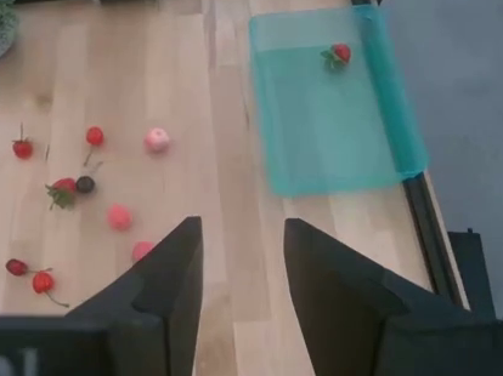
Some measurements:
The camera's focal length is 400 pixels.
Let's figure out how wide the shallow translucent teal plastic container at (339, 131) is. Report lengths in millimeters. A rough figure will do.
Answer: 192 millimetres
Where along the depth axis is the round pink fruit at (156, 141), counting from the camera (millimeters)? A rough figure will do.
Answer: 533 millimetres
